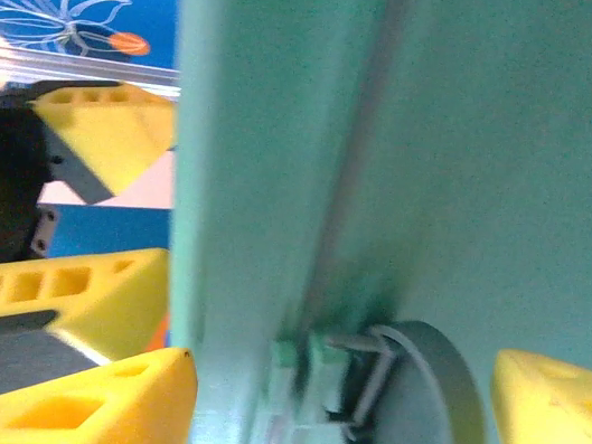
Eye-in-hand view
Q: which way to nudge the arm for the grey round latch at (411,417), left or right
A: right
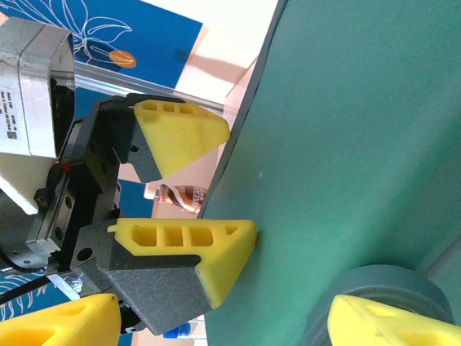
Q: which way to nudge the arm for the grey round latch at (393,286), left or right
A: right
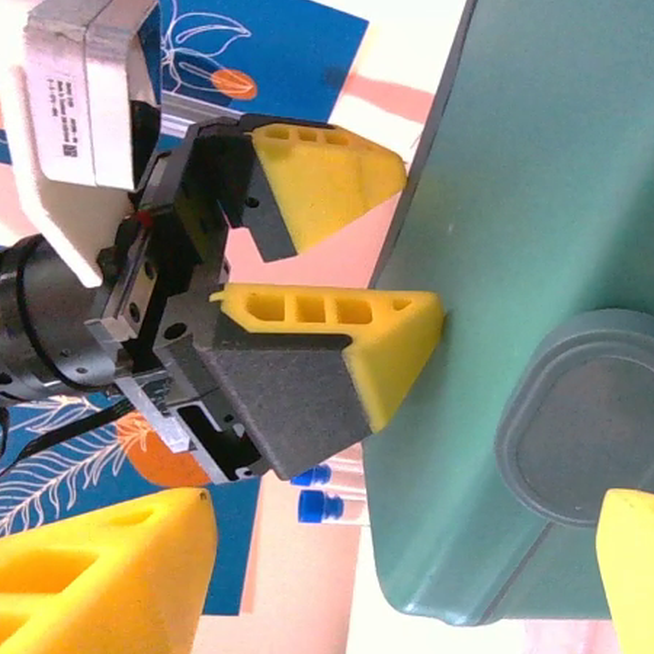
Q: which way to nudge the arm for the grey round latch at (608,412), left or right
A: right
